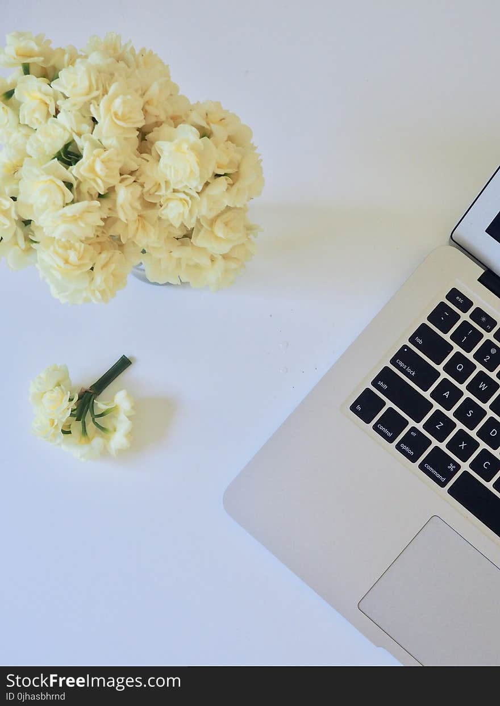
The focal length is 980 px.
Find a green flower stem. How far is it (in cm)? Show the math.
Location: (110, 375)
Opposite edges: (91, 392), (128, 358)
Size in the image = √((128 − 91)² + (392 − 358)²) = 50 px
Physical size ≈ 3.3 cm
Distance = focal length × physical size / size in the image = 980 × 3.3 / 50 = 64.7 cm
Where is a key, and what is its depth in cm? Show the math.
Location: (401, 395)
Opposite edges: (377, 375), (426, 414)
Size in the image = √((426 − 377)² + (414 − 375)²) = 63 px
Physical size ≈ 3.9 cm
Distance = focal length × physical size / size in the image = 980 × 3.9 / 63 = 60.7 cm
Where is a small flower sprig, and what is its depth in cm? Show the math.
Location: (81, 412)
Opposite edges: (29, 394), (130, 429)
Size in the image = √((130 − 29)² + (429 − 394)²) = 107 px
Physical size ≈ 6.8 cm
Distance = focal length × physical size / size in the image = 980 × 6.8 / 107 = 62.3 cm
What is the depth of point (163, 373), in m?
0.641
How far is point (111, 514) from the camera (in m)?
0.626
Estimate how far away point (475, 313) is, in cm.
61.0
